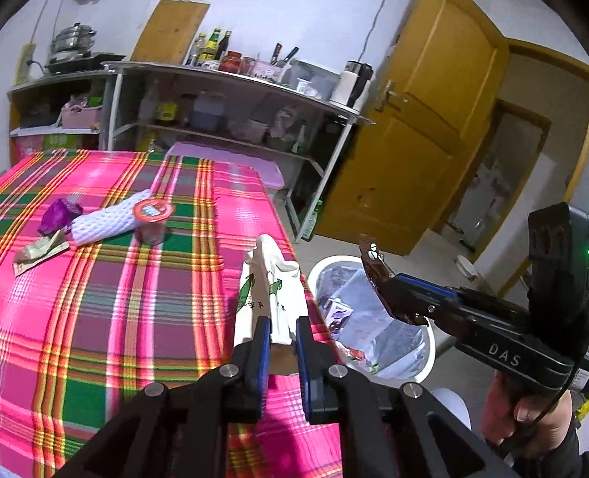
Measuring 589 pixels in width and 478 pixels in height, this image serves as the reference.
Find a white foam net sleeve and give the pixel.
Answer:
(104,226)

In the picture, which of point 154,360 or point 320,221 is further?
point 320,221

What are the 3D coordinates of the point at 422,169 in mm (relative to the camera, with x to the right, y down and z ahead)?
(782, -435, 1309)

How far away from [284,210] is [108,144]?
110.2 centimetres

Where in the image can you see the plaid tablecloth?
(88, 299)

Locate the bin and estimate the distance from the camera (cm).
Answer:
(371,322), 44.7 cm

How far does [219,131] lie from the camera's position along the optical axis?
1151 mm

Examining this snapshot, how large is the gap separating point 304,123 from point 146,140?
0.89m

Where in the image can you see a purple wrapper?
[59, 216]

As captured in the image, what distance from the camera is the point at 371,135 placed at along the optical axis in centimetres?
113.9

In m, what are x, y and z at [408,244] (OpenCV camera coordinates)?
(0.831, 0.026, 1.657)

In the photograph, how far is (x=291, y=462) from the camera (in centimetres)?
11.9

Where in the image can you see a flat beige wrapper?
[38, 252]

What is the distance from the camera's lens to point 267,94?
122.3 centimetres

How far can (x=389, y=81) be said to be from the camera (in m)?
0.97

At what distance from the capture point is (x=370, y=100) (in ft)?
3.53

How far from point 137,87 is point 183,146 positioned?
1.462 ft

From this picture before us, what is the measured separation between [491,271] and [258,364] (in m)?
2.81

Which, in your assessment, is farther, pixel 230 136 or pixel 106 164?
pixel 230 136

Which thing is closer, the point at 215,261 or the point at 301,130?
the point at 215,261

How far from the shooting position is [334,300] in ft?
1.41

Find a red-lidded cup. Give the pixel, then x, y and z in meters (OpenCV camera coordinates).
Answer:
[153, 219], at (-0.145, -0.023, 0.222)

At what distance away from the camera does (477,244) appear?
9.796 feet
